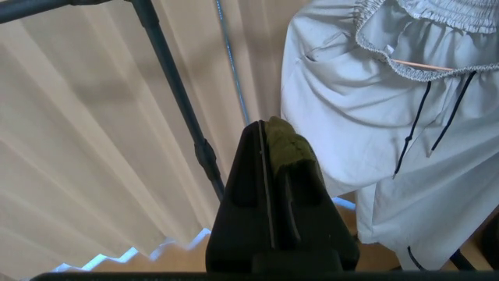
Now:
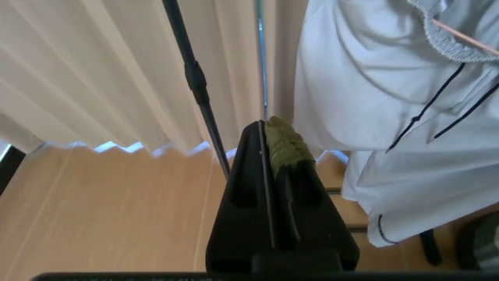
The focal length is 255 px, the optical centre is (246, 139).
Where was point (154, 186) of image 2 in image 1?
out of view
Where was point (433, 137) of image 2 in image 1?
[431, 150]
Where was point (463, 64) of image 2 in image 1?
[429, 83]
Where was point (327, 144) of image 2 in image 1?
[333, 189]
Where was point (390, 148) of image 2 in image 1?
[395, 172]
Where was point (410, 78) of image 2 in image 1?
[389, 107]
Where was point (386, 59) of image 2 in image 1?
[363, 98]
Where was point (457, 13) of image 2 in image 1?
[404, 51]
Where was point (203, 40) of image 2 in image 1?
hidden
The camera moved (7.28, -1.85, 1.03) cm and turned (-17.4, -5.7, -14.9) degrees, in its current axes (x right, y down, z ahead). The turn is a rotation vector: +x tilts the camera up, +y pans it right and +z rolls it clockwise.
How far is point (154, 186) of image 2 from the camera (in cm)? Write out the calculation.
Same point in image 1: out of view, so can't triangulate
Depth ≈ 121.6 cm
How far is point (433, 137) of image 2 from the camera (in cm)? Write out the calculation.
Same point in image 1: (431, 150)
Lens distortion: small
Corrected for the turn = (431, 150) rotated by (17.4, 5.7, 14.9) degrees = (474, 126)
Shift in x = 474 − 433 = 41 px
Pixels from centre = 474 − 246 = 228 px
Depth = (focal length × move right − pixels from centre × move ahead) ÷ shift = (255 × 7.28 − 228 × 1.03) ÷ 41 = (1856.4 − 234.84) ÷ 41 = 1621.56 ÷ 41 = 39.6 cm
